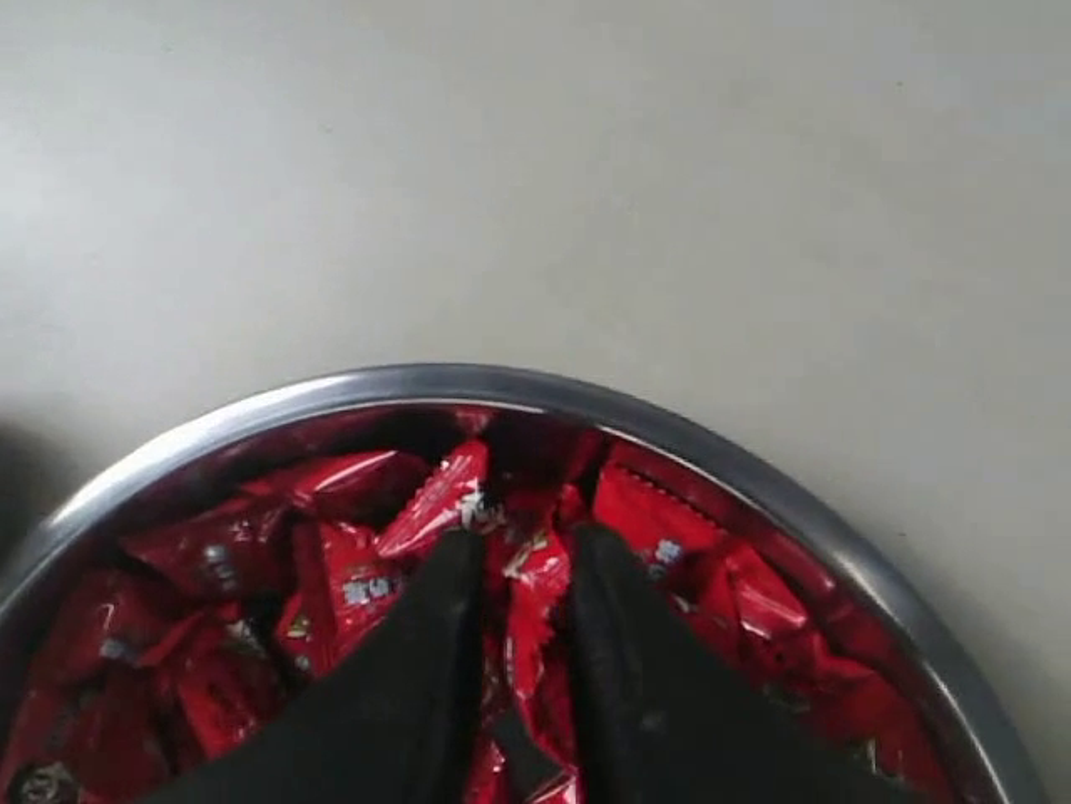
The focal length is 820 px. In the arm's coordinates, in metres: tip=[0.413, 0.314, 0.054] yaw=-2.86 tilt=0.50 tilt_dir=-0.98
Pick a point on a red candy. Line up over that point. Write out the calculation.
Red candy: at (228, 553)
Going straight down, the gripper lands at: (554, 560)
Gap right in the image ~ -0.070 m
Gap up in the image ~ -0.003 m
Image right, in the arm's axes = (cos(yaw), sin(yaw)) = (cos(-2.86), sin(-2.86)) = (-0.961, -0.278)
Image up, in the arm's axes = (-sin(yaw), cos(yaw)) = (0.278, -0.961)
Move = gap right * image right + gap up * image up = -0.070 * (-0.961, -0.278) + (-0.003) * (0.278, -0.961) = (0.066, 0.022) m
Target = tip + move = (0.413, 0.314) + (0.066, 0.022) = (0.479, 0.336) m
Length of the move = sqrt(0.066**2 + 0.022**2) = 0.070 m
Already lined up (within 0.02 m)? 0.070 >= 0.02, so no
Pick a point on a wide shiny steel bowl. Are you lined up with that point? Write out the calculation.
Wide shiny steel bowl: at (179, 469)
Going straight down, the gripper lands at: (554, 560)
Gap right in the image ~ -0.079 m
Gap up in the image ~ 0.015 m
Image right, in the arm's axes = (cos(yaw), sin(yaw)) = (cos(-2.86), sin(-2.86)) = (-0.961, -0.278)
Image up, in the arm's axes = (-sin(yaw), cos(yaw)) = (0.278, -0.961)
Move = gap right * image right + gap up * image up = -0.079 * (-0.961, -0.278) + 0.015 * (0.278, -0.961) = (0.080, 0.008) m
Target = tip + move = (0.413, 0.314) + (0.080, 0.008) = (0.493, 0.322) m
Length of the move = sqrt(0.080**2 + 0.008**2) = 0.080 m
Lined up (within 0.02 m)? 0.080 >= 0.02, so no
